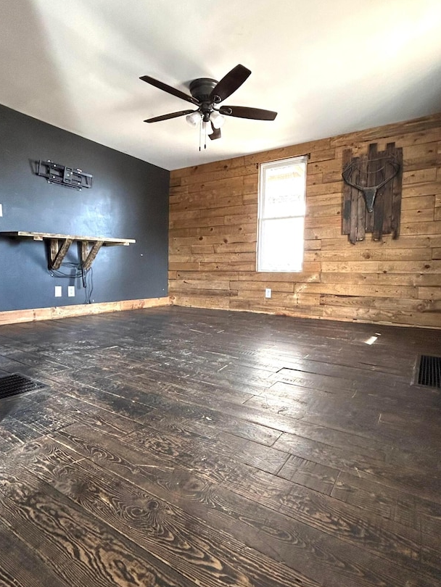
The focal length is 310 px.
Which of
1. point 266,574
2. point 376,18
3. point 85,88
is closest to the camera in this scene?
point 266,574

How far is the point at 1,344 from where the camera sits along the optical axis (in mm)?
2468

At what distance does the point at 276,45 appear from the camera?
226 cm

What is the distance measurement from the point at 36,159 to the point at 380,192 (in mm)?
4038

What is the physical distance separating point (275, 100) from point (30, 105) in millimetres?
2530

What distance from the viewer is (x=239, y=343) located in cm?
266

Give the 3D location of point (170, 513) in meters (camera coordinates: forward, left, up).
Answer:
(0.79, 0.13, -0.56)

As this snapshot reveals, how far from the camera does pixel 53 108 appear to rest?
126 inches

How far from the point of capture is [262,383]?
173 centimetres

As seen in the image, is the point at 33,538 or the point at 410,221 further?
the point at 410,221

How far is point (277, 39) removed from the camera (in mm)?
2206

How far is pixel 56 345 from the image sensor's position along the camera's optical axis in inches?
97.4

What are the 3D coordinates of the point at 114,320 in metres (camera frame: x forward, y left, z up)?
(3.68, 1.27, -0.32)

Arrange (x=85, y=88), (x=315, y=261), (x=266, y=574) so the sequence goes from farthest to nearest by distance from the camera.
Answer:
(x=315, y=261) → (x=85, y=88) → (x=266, y=574)

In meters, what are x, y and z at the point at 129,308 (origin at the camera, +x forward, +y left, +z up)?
(4.76, 1.42, -0.23)

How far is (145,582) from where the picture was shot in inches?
24.3

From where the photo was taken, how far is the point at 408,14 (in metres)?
1.97

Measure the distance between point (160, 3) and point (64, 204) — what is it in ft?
8.44

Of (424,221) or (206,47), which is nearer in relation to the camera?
(206,47)

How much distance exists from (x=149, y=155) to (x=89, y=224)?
4.78 feet

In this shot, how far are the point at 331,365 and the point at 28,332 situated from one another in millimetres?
2705

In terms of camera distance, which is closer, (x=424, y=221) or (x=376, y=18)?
(x=376, y=18)

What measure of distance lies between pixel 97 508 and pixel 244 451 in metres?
0.49
